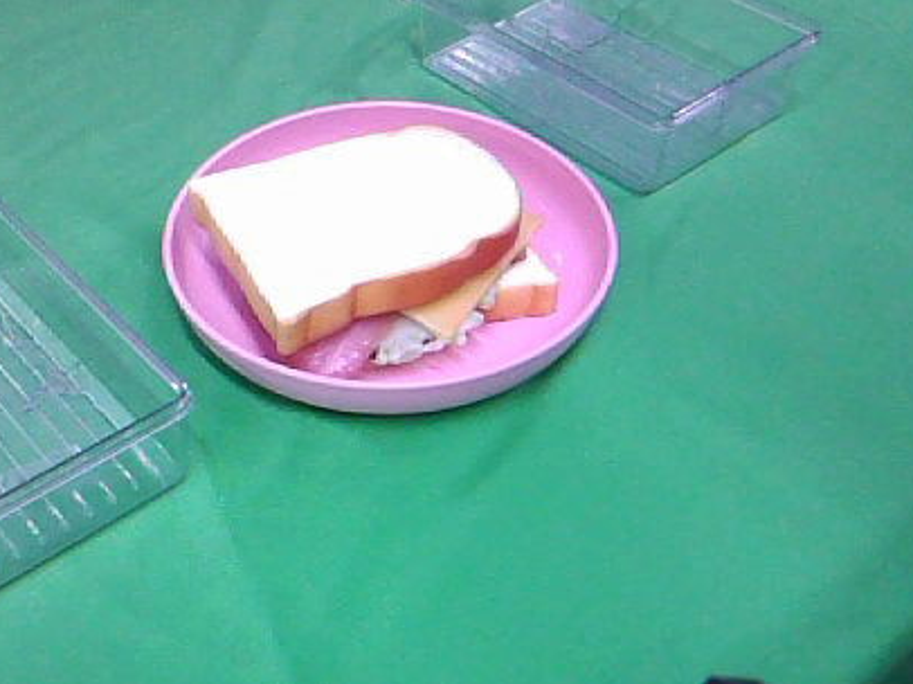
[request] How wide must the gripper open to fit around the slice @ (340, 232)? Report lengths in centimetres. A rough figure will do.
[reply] 14 cm
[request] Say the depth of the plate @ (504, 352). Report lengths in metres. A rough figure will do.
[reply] 0.50 m
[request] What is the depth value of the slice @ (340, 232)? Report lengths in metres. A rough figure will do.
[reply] 0.49 m
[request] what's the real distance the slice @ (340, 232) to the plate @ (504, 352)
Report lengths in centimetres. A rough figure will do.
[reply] 9 cm
